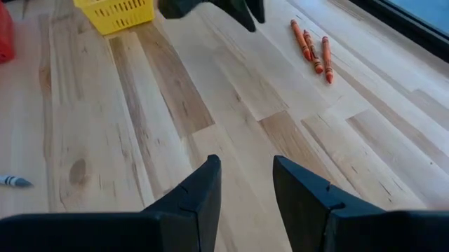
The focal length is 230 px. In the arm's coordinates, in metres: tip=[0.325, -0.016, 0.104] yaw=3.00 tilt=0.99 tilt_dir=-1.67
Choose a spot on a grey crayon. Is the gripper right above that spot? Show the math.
Grey crayon: at (10, 180)
Spot straight below the gripper: (249, 222)
Offset right in the picture ≈ -0.237 m
Offset up in the picture ≈ 0.038 m
Picture right, in the arm's axes = (cos(yaw), sin(yaw)) = (cos(3.00), sin(3.00)) = (-0.990, 0.141)
Picture up, in the arm's axes = (-sin(yaw), cos(yaw)) = (-0.141, -0.990)
Move = offset right · picture right + offset up · picture up = -0.237 · (-0.990, 0.141) + 0.038 · (-0.141, -0.990) = (0.229, -0.071) m
Target = tip + move = (0.325, -0.016) + (0.229, -0.071) = (0.554, -0.087) m
Distance to move = √(0.229² + (-0.071)²) = 0.240 m
Lined up (within 0.02 m)? 0.240 ≥ 0.02, so no
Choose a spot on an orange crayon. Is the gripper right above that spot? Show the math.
Orange crayon: at (303, 45)
Spot straight below the gripper: (249, 222)
Offset right in the picture ≈ 0.089 m
Offset up in the picture ≈ 0.238 m
Picture right, in the arm's axes = (cos(yaw), sin(yaw)) = (cos(3.00), sin(3.00)) = (-0.990, 0.141)
Picture up, in the arm's axes = (-sin(yaw), cos(yaw)) = (-0.141, -0.990)
Move = offset right · picture right + offset up · picture up = 0.089 · (-0.990, 0.141) + 0.238 · (-0.141, -0.990) = (-0.122, -0.223) m
Target = tip + move = (0.325, -0.016) + (-0.122, -0.223) = (0.203, -0.239) m
Distance to move = √((-0.122)² + (-0.223)²) = 0.254 m
Lined up (within 0.02 m)? 0.254 ≥ 0.02, so no
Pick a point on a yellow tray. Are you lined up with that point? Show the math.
Yellow tray: at (113, 15)
Spot straight below the gripper: (249, 222)
Offset right in the picture ≈ -0.193 m
Offset up in the picture ≈ 0.291 m
Picture right, in the arm's axes = (cos(yaw), sin(yaw)) = (cos(3.00), sin(3.00)) = (-0.990, 0.141)
Picture up, in the arm's axes = (-sin(yaw), cos(yaw)) = (-0.141, -0.990)
Move = offset right · picture right + offset up · picture up = -0.193 · (-0.990, 0.141) + 0.291 · (-0.141, -0.990) = (0.150, -0.315) m
Target = tip + move = (0.325, -0.016) + (0.150, -0.315) = (0.475, -0.331) m
Distance to move = √(0.150² + (-0.315)²) = 0.349 m
Lined up (within 0.02 m)? 0.349 ≥ 0.02, so no
